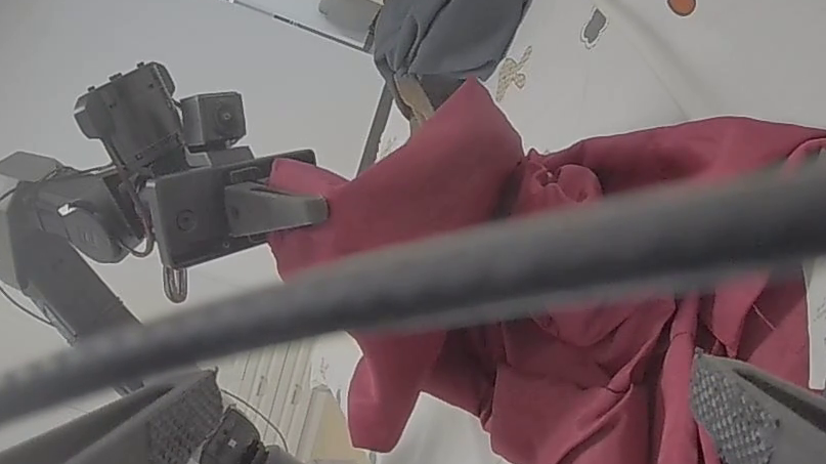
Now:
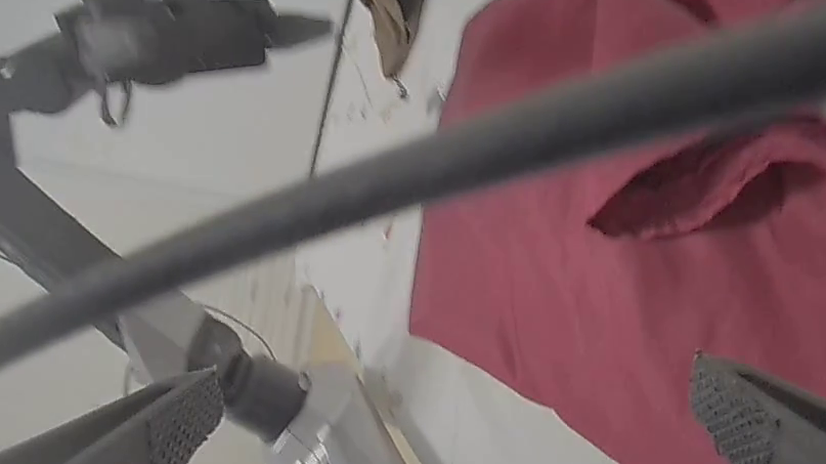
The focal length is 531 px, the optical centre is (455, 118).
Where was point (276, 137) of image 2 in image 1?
hidden
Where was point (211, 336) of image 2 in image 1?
[229, 422]
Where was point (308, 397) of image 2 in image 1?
out of view
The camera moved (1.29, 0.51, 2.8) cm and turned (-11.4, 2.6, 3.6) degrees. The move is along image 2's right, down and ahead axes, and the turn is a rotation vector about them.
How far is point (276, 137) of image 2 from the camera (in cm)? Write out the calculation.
Match in image 1: hidden, so can't triangulate
Depth by eye ≈ 296.4 cm
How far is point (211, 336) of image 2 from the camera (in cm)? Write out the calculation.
Match in image 1: (229, 422)
Lens distortion: too large to triangulate
Depth by eye ≈ 50.2 cm
